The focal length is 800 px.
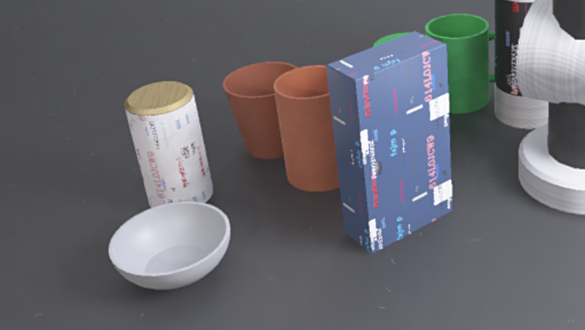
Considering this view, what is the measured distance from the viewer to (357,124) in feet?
2.173

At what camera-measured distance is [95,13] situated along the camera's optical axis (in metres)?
1.367

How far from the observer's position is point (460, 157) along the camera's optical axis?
2.780ft

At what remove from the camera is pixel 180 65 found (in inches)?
44.88

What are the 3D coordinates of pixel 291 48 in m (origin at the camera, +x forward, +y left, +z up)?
(1.145, 0.002, 0.166)

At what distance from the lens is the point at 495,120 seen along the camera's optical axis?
90.3cm

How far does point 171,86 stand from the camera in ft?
2.618

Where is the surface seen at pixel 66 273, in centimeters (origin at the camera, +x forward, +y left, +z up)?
(76.9, 20.7, -9.9)

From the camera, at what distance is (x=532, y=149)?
0.778 metres

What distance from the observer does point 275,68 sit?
2.990 ft

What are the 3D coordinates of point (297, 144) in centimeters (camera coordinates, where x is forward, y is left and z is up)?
(80.5, -0.5, 2.0)

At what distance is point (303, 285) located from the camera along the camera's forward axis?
0.707 meters
